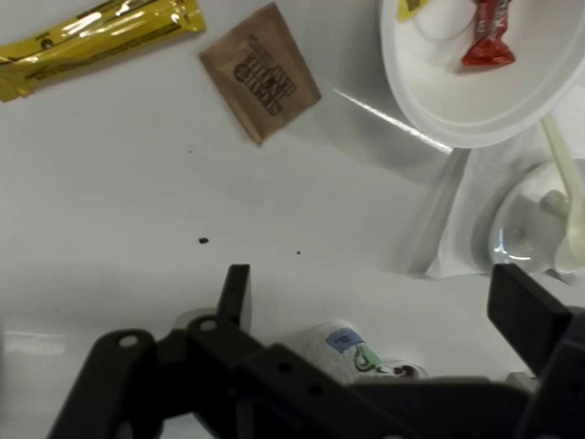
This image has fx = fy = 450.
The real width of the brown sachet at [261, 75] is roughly 5.2 centimeters.
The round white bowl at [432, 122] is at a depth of 25.3 centimeters.
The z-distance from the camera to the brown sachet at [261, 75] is 25.5 centimeters.
